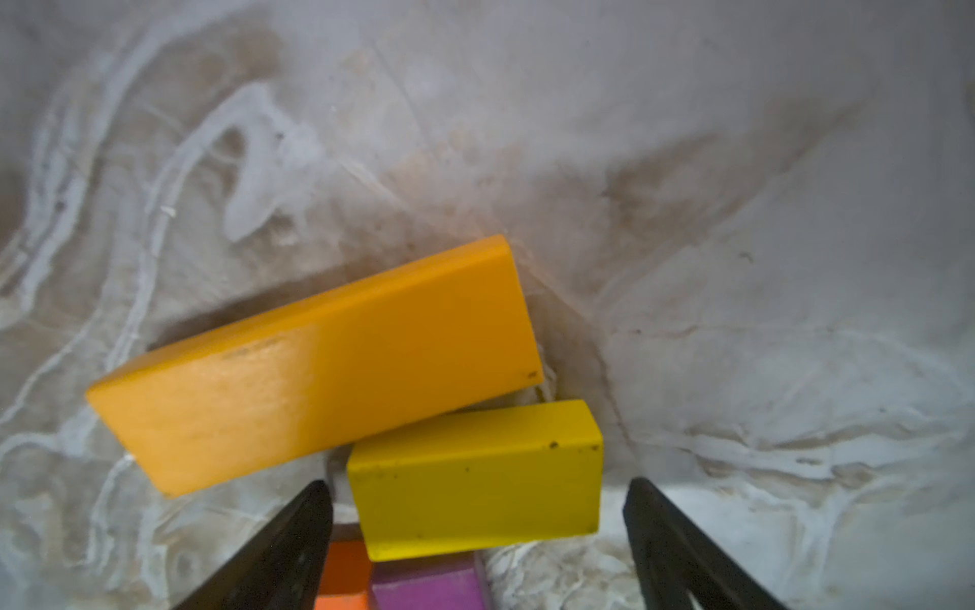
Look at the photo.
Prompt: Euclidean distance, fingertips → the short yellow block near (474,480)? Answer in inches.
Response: 0.6in.

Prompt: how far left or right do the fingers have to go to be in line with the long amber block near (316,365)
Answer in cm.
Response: Left: 3.4cm.

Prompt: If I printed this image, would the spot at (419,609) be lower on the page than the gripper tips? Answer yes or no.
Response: Yes.

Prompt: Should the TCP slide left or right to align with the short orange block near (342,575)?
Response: Left.

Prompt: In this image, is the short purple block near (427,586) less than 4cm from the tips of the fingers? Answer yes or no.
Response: Yes.

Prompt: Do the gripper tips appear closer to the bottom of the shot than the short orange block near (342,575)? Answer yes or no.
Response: No.

